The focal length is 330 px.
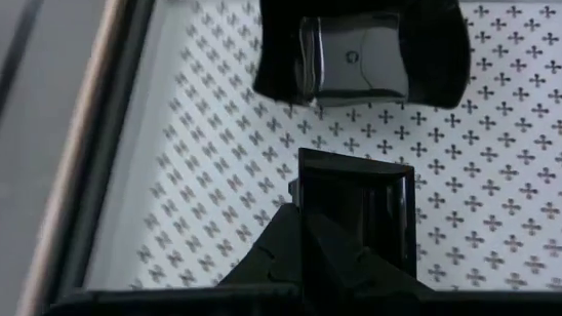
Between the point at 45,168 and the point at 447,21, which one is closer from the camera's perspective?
the point at 447,21

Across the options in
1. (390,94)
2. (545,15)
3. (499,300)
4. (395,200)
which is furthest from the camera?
(545,15)

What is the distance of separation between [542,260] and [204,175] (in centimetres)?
15.7

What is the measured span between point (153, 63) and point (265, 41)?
0.254ft

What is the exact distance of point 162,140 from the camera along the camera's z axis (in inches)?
7.00

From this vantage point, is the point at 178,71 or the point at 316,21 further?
the point at 178,71

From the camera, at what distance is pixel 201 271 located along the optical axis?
15.7 cm

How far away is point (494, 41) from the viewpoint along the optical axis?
172mm

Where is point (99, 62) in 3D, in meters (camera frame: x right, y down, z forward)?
(-0.100, -0.053, 0.180)

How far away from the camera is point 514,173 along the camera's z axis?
15.3 centimetres

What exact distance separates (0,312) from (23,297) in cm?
1.6

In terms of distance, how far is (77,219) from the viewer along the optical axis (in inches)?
6.25

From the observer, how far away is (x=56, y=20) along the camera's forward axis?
0.691ft

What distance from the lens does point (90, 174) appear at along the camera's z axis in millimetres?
164

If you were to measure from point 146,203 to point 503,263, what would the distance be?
0.555ft

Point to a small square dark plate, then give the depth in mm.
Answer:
(360, 206), 133 mm

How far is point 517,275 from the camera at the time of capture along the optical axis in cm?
14.2

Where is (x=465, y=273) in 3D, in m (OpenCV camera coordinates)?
(0.080, 0.050, 0.144)
